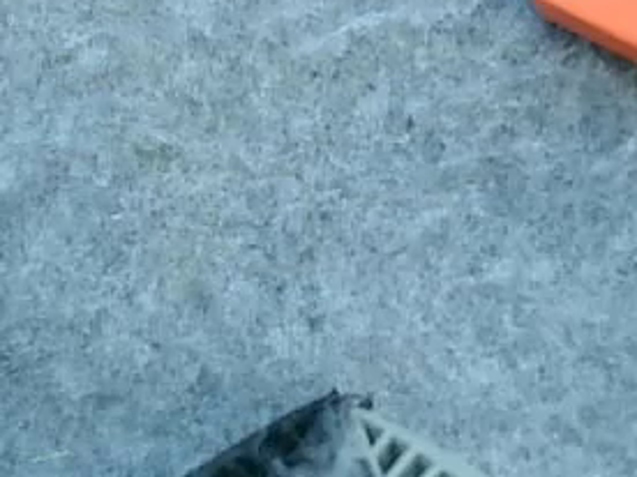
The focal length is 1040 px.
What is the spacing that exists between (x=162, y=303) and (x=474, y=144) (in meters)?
0.05

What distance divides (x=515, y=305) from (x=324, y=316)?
2.7 cm

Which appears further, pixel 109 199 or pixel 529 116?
pixel 109 199

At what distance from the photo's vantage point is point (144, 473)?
0.492 feet

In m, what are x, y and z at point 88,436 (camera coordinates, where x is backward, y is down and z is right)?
(-0.154, 0.029, -0.033)

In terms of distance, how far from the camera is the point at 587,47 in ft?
0.44

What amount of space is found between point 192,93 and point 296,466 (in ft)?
0.20

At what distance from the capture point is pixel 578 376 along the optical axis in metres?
0.13

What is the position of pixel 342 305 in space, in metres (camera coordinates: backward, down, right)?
(-0.143, 0.009, 0.003)

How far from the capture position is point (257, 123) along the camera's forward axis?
0.15m

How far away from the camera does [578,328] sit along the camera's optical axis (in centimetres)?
13.1

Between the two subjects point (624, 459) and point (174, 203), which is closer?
point (624, 459)

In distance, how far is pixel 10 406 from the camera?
0.16 metres

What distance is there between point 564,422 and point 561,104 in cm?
4.1

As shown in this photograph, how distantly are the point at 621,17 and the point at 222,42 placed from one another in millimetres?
58

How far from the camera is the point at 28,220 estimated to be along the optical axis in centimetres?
16.1

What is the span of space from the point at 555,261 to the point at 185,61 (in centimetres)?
6.1

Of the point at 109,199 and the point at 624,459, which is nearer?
the point at 624,459

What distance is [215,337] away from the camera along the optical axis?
5.85 inches

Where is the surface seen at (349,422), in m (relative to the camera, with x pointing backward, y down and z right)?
(-0.121, 0.022, 0.004)

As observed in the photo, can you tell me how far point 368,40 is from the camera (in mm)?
145
